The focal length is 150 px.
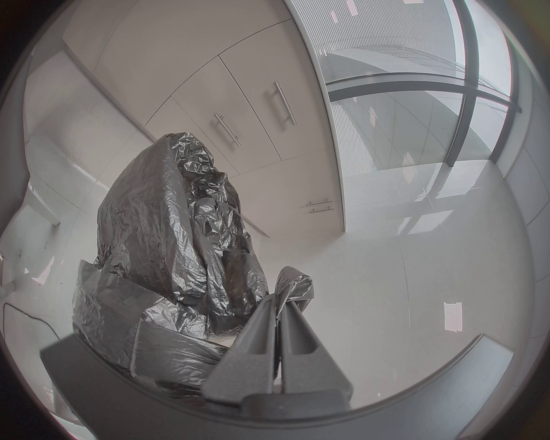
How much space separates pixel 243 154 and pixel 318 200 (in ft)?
1.574

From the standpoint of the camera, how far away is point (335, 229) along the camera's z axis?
1128mm

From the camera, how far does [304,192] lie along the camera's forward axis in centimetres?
77.4

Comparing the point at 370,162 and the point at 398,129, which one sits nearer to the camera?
the point at 398,129

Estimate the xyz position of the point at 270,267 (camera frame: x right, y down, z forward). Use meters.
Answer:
(-0.037, 0.416, 1.277)

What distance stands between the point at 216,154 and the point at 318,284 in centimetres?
106.0

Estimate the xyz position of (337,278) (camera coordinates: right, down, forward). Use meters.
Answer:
(0.462, 0.419, 0.997)

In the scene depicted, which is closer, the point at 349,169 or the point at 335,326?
the point at 335,326

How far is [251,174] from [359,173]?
1.137 meters

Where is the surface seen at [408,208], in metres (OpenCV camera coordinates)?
(1.094, -0.101, 0.953)

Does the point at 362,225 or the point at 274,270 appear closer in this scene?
the point at 362,225

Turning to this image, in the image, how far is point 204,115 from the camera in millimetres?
433

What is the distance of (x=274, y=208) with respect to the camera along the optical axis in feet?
3.102

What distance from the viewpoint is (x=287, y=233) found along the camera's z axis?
1271 mm

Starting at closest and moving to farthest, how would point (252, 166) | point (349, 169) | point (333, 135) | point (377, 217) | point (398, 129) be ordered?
point (333, 135) < point (252, 166) < point (398, 129) < point (377, 217) < point (349, 169)

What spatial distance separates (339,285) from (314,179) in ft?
2.520

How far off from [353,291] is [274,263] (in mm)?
674

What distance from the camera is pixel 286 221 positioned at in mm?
1090

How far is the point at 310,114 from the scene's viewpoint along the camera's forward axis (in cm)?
41.7

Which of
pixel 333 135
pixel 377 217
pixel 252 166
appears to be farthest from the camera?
pixel 377 217

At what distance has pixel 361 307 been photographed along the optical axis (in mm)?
827

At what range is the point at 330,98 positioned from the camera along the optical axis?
66.2cm

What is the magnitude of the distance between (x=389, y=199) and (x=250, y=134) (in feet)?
3.964
